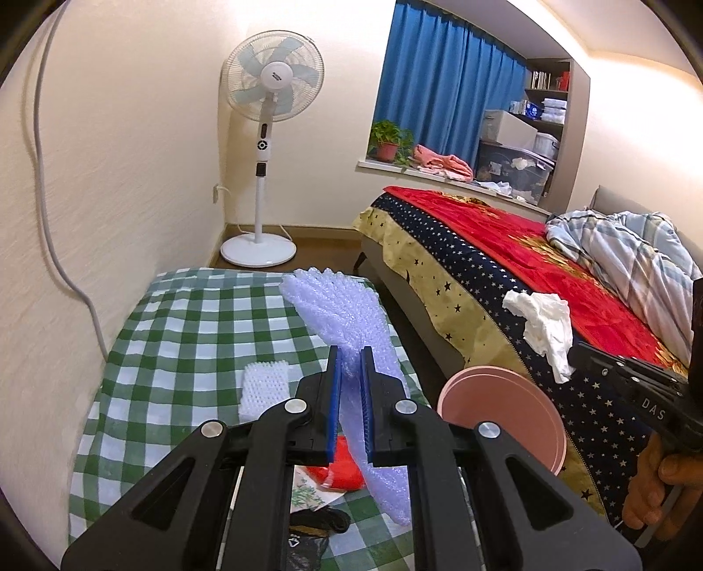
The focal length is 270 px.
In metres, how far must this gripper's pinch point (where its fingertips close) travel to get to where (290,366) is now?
0.254

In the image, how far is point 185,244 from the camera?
2.359 feet

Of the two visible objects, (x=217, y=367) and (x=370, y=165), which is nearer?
(x=217, y=367)

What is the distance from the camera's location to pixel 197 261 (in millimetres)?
879

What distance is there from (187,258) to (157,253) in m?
0.258

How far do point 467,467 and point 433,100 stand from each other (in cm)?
253.7

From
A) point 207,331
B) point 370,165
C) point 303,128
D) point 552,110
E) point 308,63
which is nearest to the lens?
point 207,331

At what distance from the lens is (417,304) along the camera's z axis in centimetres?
80.5

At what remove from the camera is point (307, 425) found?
0.239 ft

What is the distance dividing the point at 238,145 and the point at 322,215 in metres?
0.645

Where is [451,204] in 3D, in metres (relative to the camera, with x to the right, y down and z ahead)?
(0.371, -0.306, 0.927)

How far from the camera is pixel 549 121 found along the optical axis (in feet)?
5.598

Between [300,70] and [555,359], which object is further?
[300,70]

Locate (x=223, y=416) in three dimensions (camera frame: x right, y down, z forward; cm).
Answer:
(-15.2, 15.4, 26.9)

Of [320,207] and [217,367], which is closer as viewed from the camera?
[217,367]

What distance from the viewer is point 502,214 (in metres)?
1.115

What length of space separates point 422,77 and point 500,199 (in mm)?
1226

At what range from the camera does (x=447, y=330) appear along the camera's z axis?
2.067ft

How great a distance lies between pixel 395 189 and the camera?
1.058 metres

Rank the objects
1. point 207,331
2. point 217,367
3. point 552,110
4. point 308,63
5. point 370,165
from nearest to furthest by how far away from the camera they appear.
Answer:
1. point 217,367
2. point 207,331
3. point 308,63
4. point 370,165
5. point 552,110

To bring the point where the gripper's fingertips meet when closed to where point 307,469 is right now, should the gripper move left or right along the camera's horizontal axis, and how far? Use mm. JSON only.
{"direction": "left", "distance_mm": 43}

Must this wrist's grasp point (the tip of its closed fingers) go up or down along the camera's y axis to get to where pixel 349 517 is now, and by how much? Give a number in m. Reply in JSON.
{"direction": "down", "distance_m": 0.192}

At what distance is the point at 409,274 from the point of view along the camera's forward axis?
0.848 meters

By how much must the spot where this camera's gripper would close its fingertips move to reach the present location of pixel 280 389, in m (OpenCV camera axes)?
(-0.090, 0.096, 0.187)

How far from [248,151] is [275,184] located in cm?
24.7

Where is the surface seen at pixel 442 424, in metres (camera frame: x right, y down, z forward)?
(0.026, 0.040, 0.069)

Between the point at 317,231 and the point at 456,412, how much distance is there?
4.418 ft
